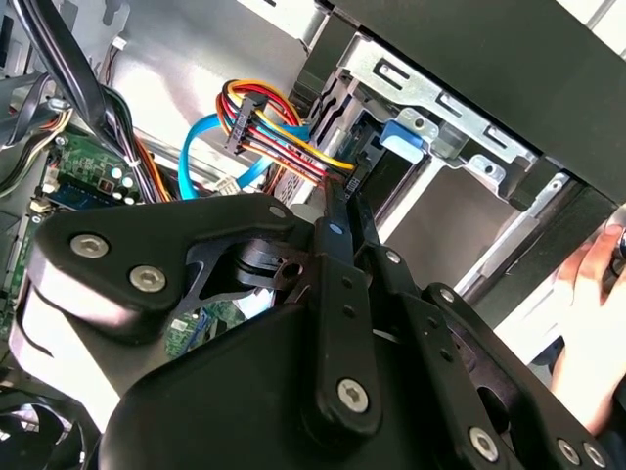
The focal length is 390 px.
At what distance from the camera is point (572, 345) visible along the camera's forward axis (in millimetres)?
395

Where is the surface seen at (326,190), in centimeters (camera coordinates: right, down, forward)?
(0.6, -1.6, 15.1)

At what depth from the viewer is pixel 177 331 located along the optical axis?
1.212 ft

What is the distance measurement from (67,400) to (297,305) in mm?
354

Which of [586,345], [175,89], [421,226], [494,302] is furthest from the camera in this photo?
[586,345]

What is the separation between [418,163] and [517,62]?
1.95 inches

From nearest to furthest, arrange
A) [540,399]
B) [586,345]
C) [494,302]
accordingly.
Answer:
[540,399] < [494,302] < [586,345]

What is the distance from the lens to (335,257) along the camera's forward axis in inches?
4.10

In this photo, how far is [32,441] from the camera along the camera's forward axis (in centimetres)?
30.6

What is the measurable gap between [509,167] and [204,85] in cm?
21.8

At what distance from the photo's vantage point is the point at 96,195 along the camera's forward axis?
0.29 meters

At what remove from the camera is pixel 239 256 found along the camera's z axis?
110mm

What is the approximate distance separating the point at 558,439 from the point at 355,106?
0.429 feet

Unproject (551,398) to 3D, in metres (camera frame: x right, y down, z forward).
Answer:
(0.057, 0.039, 0.091)

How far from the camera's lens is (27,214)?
0.31 metres

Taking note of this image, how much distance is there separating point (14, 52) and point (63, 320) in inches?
10.76

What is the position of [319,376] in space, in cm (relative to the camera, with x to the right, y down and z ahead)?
(0.1, 2.4, 6.5)

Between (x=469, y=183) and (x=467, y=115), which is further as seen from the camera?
(x=469, y=183)

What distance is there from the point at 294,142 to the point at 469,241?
0.364ft

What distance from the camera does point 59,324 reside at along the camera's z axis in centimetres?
6.8

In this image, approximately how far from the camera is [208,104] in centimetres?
28.7

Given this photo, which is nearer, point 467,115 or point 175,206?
point 175,206
